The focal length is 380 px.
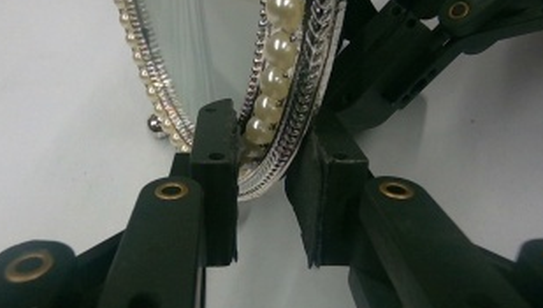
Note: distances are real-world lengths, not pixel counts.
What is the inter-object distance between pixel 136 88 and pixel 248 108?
0.127 metres

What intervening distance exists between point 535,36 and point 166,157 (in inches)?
7.05

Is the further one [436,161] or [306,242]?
[436,161]

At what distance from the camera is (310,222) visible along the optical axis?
0.293 feet

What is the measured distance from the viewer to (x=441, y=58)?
0.382ft

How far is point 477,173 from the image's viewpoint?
151 millimetres

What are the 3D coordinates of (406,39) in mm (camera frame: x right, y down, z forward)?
(41, -35, 119)

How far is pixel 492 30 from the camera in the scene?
0.109m

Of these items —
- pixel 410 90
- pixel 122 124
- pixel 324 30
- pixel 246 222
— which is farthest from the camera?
pixel 122 124

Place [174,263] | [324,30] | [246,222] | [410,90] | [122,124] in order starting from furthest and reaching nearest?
[122,124] > [246,222] > [410,90] > [324,30] > [174,263]

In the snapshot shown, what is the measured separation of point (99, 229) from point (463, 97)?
0.167m

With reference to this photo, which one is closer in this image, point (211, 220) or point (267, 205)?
point (211, 220)

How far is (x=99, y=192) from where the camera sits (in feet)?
0.557

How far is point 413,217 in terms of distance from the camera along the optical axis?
7.0 centimetres

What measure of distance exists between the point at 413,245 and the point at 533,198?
10.7 cm

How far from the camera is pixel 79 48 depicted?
0.761ft

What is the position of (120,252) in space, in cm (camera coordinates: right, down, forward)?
(-2.4, 1.6, 5.9)

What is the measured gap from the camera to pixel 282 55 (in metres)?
0.085

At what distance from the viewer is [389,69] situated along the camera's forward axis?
121 millimetres

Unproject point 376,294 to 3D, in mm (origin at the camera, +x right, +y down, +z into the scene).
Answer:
(20, 26, 74)
